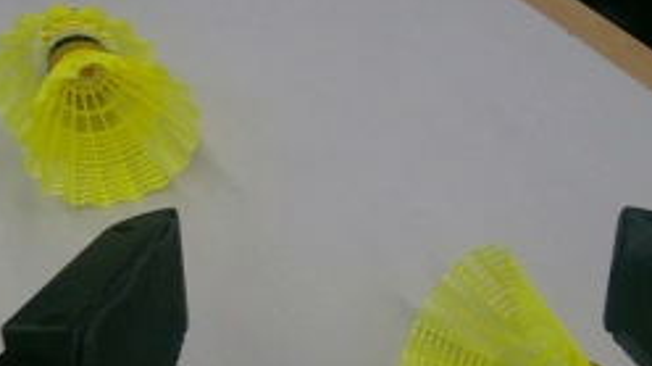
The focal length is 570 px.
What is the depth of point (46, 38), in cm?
22.2
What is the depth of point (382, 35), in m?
0.35
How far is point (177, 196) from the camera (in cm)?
24.0
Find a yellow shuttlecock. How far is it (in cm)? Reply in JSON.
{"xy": [98, 111], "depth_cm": 24.0}
